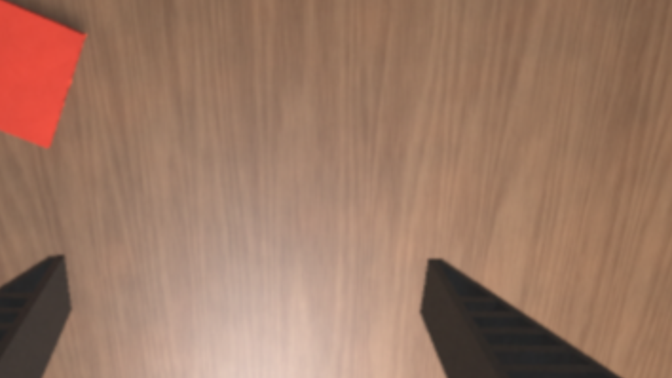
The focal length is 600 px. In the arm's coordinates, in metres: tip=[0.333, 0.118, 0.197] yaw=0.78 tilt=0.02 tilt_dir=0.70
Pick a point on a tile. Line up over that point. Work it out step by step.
Tile: at (2, 65)
Going straight down, the gripper lands at: (241, 120)
Offset right in the image ≈ -0.091 m
Offset up in the image ≈ 0.023 m
Image right, in the arm's axes = (cos(yaw), sin(yaw)) = (cos(0.78), sin(0.78)) = (0.711, 0.703)
Image up, in the arm's axes = (-sin(yaw), cos(yaw)) = (-0.703, 0.711)
Move = offset right × image right + offset up × image up = -0.091 × (0.711, 0.703) + 0.023 × (-0.703, 0.711) = (-0.081, -0.048) m
Target = tip + move = (0.333, 0.118) + (-0.081, -0.048) = (0.252, 0.070) m
Length of the move = √((-0.081)² + (-0.048)²) = 0.094 m
Lined up to begin with (within 0.02 m)? 0.094 ≥ 0.02, so no
